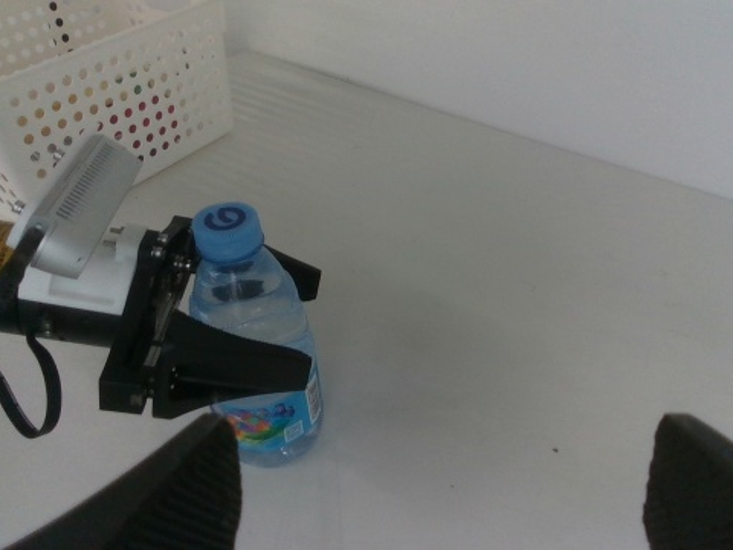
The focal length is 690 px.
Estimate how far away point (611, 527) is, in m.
0.387
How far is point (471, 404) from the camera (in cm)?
45.8
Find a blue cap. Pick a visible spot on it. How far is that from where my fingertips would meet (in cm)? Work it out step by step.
Where the fingertips would meet: pixel (448, 457), depth ≈ 11.9 cm
Blue cap: pixel (229, 237), depth ≈ 31.3 cm
Forward = object depth - fingertip depth = 31.3 - 11.9 = 19.4 cm
Right of the fingertips ≈ -8.8 cm
Down from the fingertips ≈ -4.8 cm
Total distance = sqrt(forward^2 + right^2 + down^2) = sqrt(19.4^2 + (-8.8)^2 + (-4.8)^2) = 21.8 cm
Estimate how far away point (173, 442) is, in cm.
10.3
